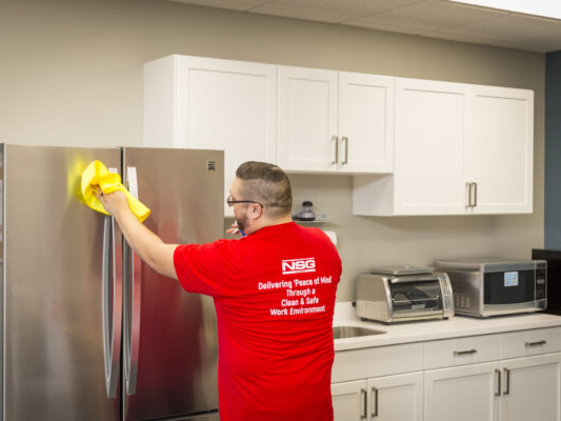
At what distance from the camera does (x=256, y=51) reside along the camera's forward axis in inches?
156

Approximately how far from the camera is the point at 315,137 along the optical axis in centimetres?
376

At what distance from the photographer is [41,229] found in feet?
8.12

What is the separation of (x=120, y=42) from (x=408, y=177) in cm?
168

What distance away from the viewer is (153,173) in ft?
8.82

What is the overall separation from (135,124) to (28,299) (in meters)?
1.34

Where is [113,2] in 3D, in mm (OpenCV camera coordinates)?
(-787, -978, 3514)

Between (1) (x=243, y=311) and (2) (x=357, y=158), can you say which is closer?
(1) (x=243, y=311)

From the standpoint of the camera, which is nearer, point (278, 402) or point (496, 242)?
point (278, 402)

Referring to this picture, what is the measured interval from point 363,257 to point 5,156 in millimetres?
2450

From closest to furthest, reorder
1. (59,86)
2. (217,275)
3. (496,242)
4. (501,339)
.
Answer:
(217,275) → (59,86) → (501,339) → (496,242)

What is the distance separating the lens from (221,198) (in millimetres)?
2856

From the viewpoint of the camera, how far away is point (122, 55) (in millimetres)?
3548

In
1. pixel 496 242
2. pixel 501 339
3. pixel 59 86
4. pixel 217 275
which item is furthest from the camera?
pixel 496 242

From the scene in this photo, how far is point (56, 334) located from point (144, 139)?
52.4 inches

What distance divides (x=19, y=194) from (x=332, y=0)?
1.97 m

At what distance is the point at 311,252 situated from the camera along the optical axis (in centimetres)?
236

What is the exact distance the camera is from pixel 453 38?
181 inches

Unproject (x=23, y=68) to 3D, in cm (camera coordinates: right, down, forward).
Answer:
(-114, -63, 331)

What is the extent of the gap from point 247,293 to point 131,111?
63.5 inches

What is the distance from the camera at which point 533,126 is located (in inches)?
185

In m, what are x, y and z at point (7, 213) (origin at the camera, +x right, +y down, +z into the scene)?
(-0.88, 0.01, 2.42)
